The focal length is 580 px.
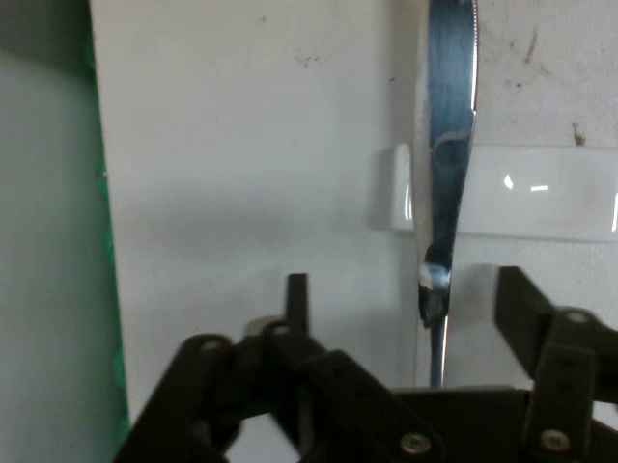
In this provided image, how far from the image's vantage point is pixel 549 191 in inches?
7.75

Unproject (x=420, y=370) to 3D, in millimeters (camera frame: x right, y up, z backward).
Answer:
(41, -52, -219)

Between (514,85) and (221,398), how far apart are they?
15.0cm

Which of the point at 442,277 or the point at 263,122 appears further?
the point at 263,122

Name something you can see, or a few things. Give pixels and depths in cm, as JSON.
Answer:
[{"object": "metal knife", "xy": [449, 144], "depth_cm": 19.7}]

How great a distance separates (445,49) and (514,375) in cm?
11.8

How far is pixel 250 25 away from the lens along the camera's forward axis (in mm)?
228

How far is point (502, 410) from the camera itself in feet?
0.36

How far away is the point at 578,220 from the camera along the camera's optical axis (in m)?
0.20

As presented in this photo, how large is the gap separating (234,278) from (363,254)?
53 millimetres

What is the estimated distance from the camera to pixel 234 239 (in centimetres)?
23.3

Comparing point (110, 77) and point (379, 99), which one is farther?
point (110, 77)

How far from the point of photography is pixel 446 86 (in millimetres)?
194

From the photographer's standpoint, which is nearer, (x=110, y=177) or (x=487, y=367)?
(x=487, y=367)

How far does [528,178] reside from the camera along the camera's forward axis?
0.649ft

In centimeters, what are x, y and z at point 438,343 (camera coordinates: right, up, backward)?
(4.7, -4.1, -21.3)

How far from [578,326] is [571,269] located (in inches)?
2.75

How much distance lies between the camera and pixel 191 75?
0.769 feet
